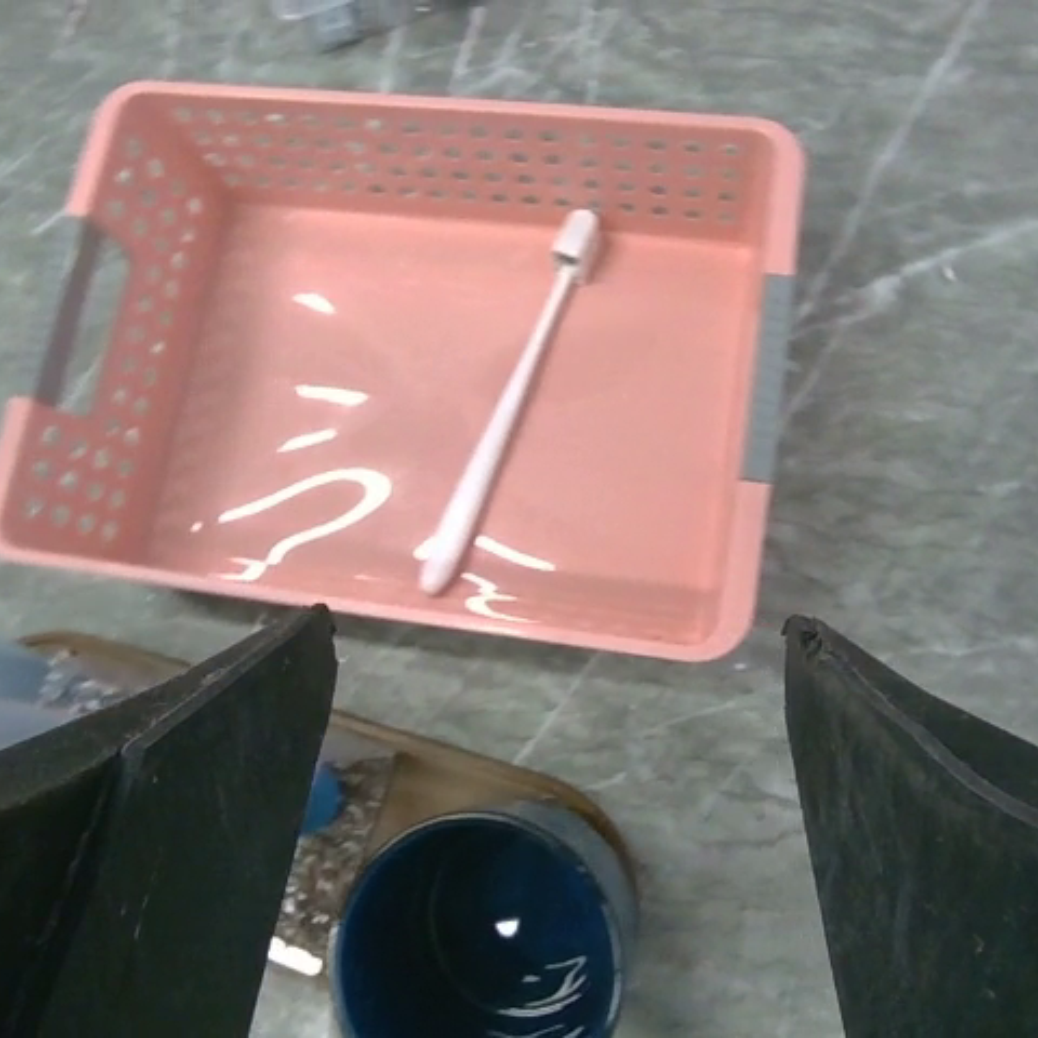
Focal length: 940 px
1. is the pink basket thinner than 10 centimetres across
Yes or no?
No.
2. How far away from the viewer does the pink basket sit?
46.4 centimetres.
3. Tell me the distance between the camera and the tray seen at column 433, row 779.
37.6 centimetres.
